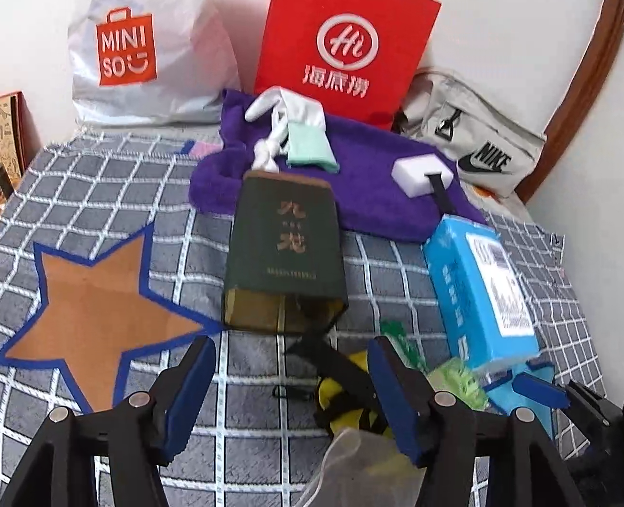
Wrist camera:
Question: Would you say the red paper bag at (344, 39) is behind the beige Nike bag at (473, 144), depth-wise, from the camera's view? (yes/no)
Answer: no

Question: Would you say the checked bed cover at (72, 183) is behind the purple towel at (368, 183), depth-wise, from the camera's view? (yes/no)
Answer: no

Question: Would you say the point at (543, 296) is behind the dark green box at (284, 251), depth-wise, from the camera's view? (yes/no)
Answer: yes

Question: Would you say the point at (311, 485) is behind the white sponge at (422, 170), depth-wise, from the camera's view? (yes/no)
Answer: no

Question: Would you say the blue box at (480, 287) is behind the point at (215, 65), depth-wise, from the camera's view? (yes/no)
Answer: no

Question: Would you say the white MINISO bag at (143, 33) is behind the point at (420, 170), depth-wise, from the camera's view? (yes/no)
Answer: no

